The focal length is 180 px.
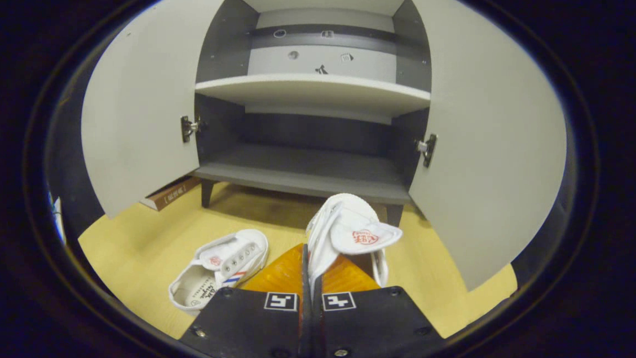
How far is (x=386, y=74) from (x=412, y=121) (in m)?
0.26

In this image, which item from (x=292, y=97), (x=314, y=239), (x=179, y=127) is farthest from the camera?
(x=292, y=97)

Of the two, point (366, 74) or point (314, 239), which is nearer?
point (314, 239)

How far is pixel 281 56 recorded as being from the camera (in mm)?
442

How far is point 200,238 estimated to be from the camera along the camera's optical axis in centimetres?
30.1

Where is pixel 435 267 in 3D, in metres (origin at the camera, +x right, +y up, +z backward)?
(0.248, -0.208, -0.262)

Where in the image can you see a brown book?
[169,195]

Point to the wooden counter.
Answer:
[136,238]

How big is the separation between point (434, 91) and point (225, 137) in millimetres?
509

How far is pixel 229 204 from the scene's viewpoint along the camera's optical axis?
1.420 feet

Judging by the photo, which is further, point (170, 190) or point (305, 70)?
point (305, 70)

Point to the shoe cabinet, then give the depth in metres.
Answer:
[312, 92], 0.313 metres

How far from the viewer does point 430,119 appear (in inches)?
9.02

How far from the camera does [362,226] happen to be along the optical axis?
0.15m

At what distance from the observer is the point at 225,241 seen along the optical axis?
0.748ft

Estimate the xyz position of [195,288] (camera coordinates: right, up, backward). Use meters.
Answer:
(-0.172, -0.181, -0.156)

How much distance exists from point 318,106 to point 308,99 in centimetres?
8.5

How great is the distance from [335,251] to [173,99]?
0.38 meters

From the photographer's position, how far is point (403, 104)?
28.9 cm

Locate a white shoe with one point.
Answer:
[349, 235]

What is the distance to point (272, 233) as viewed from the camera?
0.35 m
